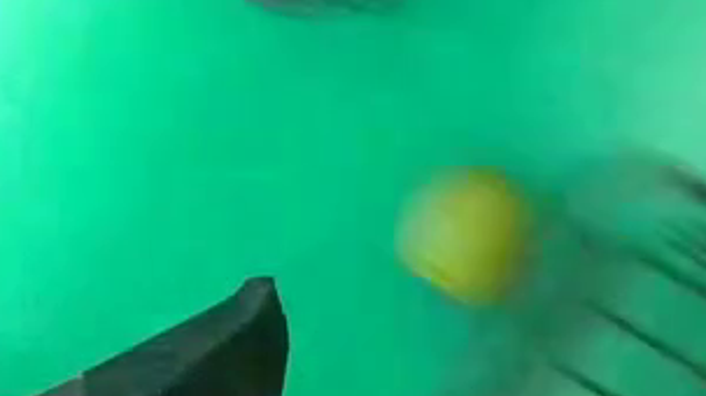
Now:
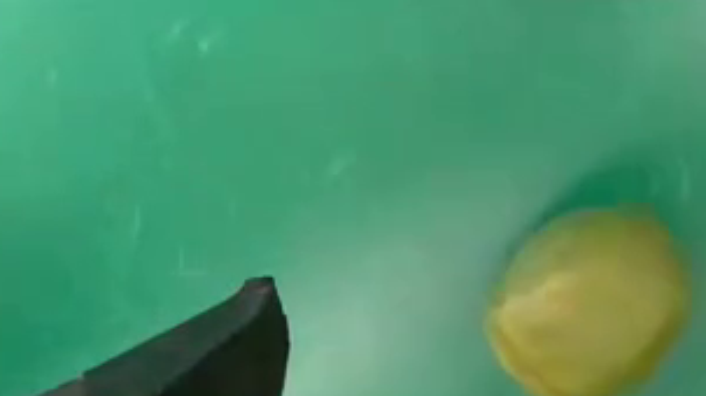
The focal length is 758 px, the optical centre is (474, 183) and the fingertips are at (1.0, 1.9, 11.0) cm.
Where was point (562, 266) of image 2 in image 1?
[450, 217]
